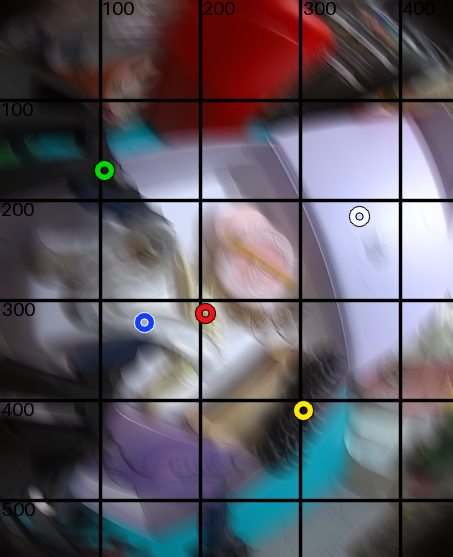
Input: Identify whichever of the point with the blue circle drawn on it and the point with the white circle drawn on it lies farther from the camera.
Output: The point with the white circle drawn on it.
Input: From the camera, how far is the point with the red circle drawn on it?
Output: 131 millimetres.
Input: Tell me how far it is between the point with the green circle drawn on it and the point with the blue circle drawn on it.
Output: 66 millimetres.
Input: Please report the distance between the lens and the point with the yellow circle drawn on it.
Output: 112 millimetres.
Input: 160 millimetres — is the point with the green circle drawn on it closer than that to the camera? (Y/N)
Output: Y.
